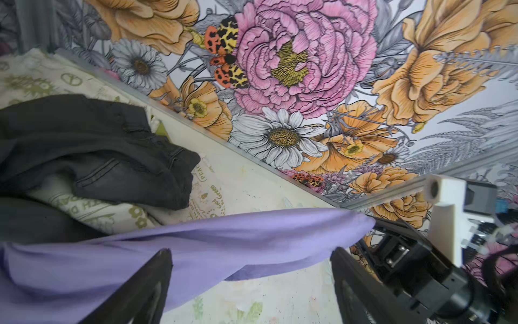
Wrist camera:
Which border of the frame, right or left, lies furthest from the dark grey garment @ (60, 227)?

right

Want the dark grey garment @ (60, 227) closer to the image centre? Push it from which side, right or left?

left

